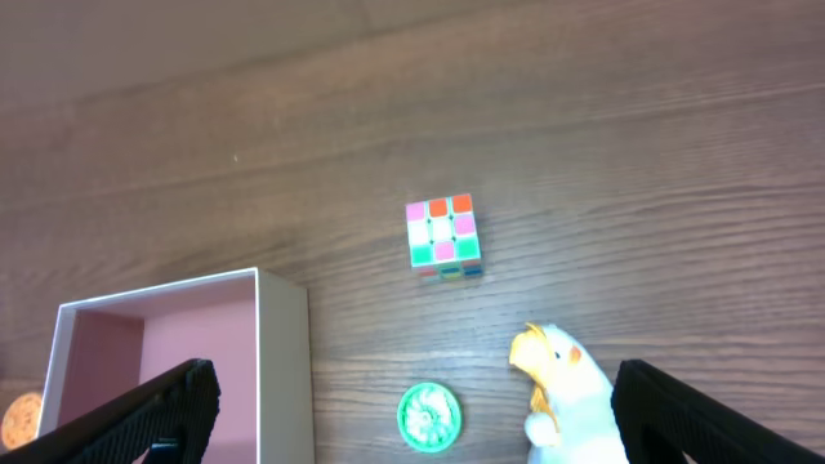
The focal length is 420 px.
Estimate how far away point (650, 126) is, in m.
0.390
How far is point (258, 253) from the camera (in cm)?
43.7
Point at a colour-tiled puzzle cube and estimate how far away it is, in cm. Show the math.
Position in the image: (445, 246)
Endpoints: (408, 243), (478, 234)
Size in the image = √((478 - 408)² + (243 - 234)²) = 71 px
Actual size ≈ 5.6 cm
Distance from the camera = focal length × actual size / size in the image = 420 × 5.6 / 71 = 33.1 cm
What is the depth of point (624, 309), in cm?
34.4
